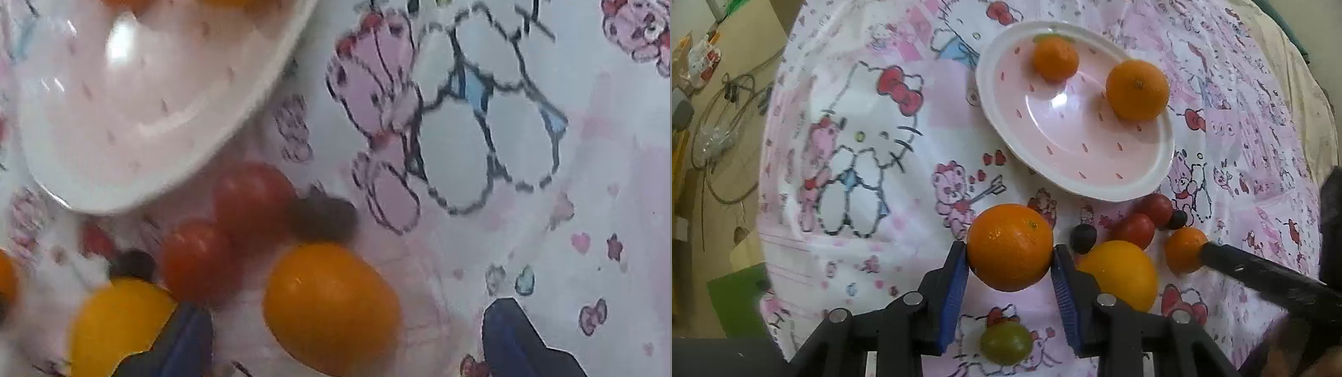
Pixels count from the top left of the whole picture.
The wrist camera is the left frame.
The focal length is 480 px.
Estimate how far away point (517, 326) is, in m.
0.099
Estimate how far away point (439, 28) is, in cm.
14.8
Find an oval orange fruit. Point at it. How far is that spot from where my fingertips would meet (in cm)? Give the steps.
Where the fingertips would meet: pixel (351, 317), depth: about 12.9 cm
Oval orange fruit: pixel (329, 309), depth: about 13.1 cm
Forward = object depth - fingertip depth = 13.1 - 12.9 = 0.2 cm
Right of the fingertips: about -0.6 cm
Down from the fingertips: about -0.2 cm
Straight-line distance = sqrt(forward^2 + right^2 + down^2) = sqrt(0.2^2 + (-0.6)^2 + (-0.2)^2) = 0.7 cm
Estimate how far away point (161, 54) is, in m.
0.227
